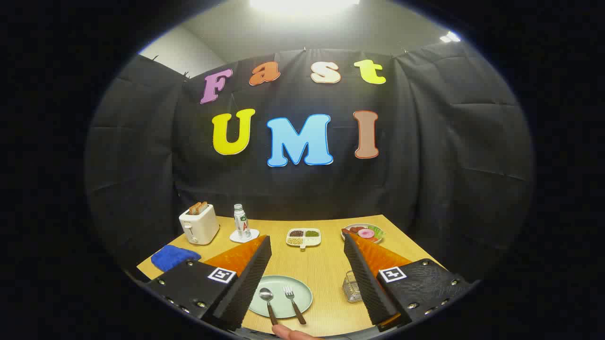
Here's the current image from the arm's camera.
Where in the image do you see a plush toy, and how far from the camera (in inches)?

plush toy not visible

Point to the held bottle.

can't see any held bottle

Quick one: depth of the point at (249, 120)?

34.3 in

